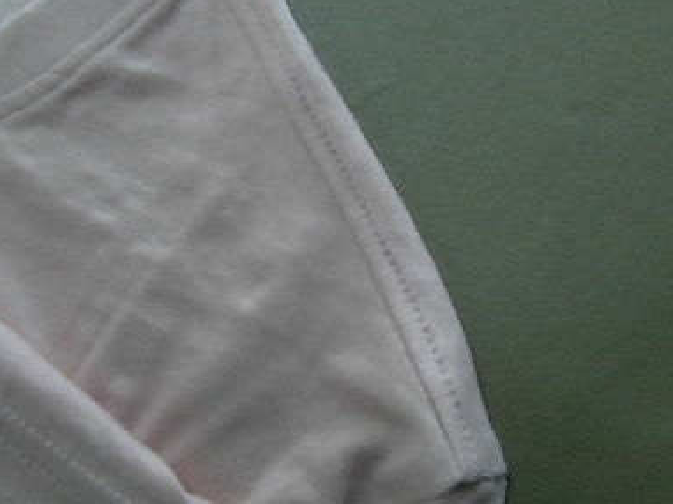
From where the picture was taken, the point at (604,76) is about 16.5 cm away.
From the viewpoint of this photo, the point at (446,465) is 15.6 cm away.
Looking through the camera, the point at (532,197) is about 16.3 cm away.
Looking through the camera, the point at (606,91) is about 16.5 cm away.
The point at (251,103) lies at a distance from the point at (562,57) of about 6.5 cm.
The range from the camera to the point at (476,29) is 17.1 cm.
The estimated depth of the point at (251,103) from the camera is 17.6 cm.
The distance from the camera to the point at (562,57) is 16.7 cm.
